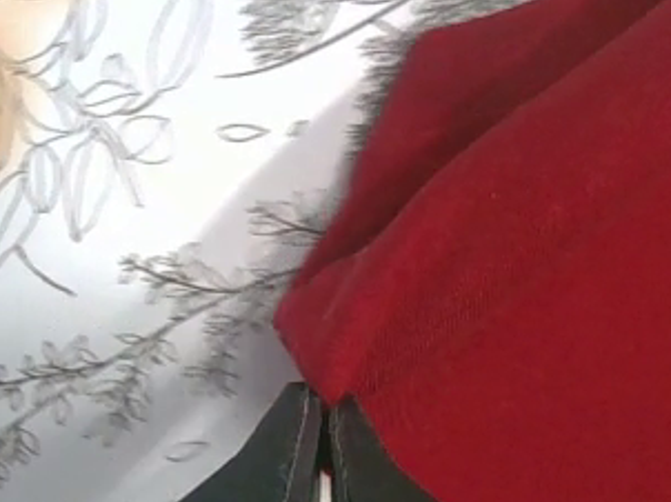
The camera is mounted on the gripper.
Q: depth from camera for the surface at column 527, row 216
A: About 6.7 inches.
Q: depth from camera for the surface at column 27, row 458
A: About 6.1 inches.
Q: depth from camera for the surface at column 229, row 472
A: About 4.0 inches.
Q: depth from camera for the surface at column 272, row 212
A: About 6.6 inches.
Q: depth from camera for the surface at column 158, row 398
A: About 6.5 inches.
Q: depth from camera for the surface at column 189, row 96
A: About 6.1 inches.
